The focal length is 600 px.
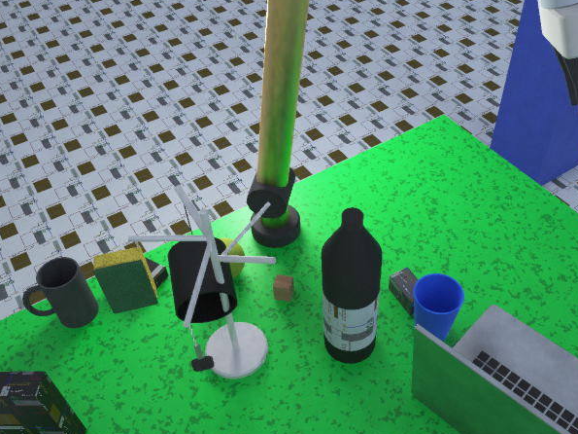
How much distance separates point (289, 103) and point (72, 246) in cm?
135.5

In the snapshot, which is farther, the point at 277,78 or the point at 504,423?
the point at 277,78

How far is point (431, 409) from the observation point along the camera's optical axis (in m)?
0.913

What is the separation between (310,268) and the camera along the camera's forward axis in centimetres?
113.4

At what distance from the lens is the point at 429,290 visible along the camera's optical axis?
3.263 ft

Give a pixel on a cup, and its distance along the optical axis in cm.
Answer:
(437, 300), 100.8 cm

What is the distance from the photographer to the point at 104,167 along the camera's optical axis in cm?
232.8

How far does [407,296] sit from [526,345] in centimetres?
21.3

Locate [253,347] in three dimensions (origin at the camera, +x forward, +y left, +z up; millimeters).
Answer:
(1006, 60, -220)

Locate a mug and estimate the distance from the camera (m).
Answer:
[186, 277], 0.876 m

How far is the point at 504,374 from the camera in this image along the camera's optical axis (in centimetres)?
93.9

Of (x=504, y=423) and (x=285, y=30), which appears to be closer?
(x=504, y=423)

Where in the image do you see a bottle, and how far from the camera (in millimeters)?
(351, 289), 840 millimeters

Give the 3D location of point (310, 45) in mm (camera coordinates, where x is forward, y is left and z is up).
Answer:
(2870, -104, 824)

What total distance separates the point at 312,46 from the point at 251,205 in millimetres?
1936

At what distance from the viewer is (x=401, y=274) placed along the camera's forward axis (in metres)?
1.058

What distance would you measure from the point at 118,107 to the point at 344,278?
2.021m

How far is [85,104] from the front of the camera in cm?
262.5

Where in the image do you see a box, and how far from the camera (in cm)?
(403, 288), 103.7 cm

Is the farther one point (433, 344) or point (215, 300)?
point (215, 300)

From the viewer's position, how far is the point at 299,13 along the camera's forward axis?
32.73 inches
